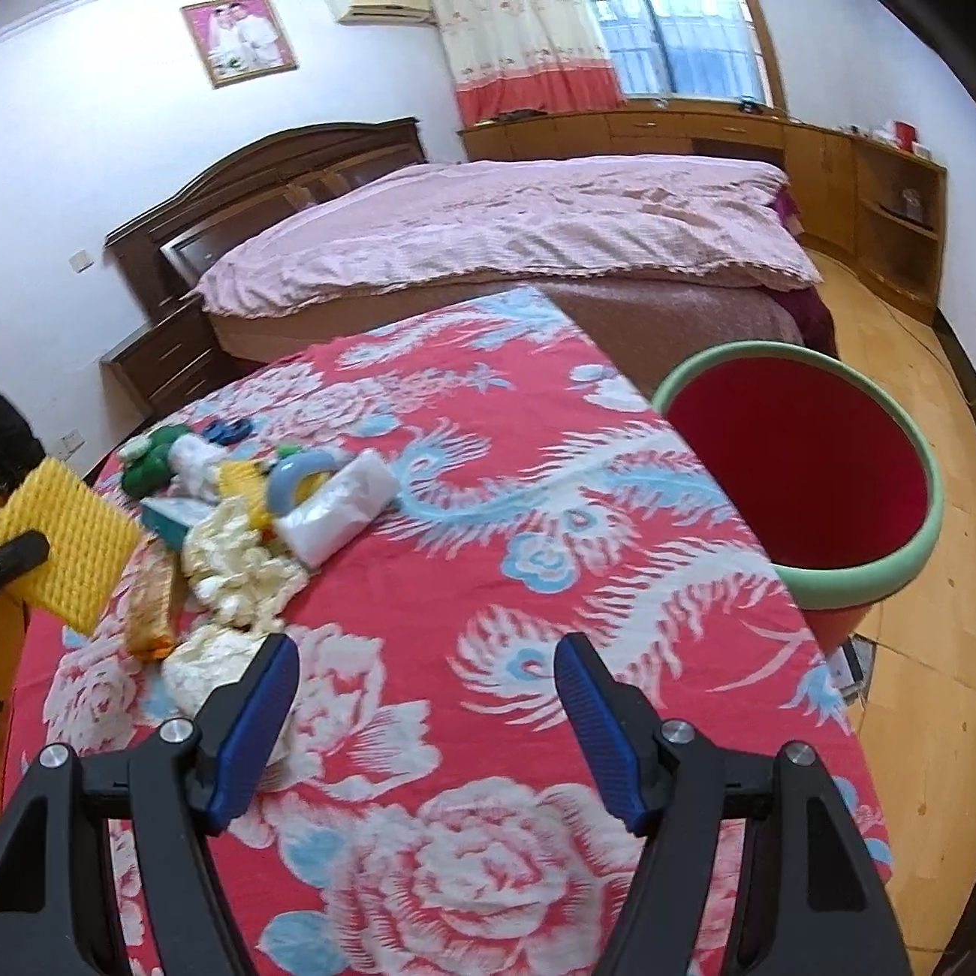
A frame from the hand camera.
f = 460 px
The width across the white tissue wad at (337, 513) works out to 3.3 centimeters.
Judging from the image, the white tissue wad at (337, 513) is about 7.0 centimeters long.
The image puts the white tissue wad at (337, 513) at a depth of 24.6 centimeters.
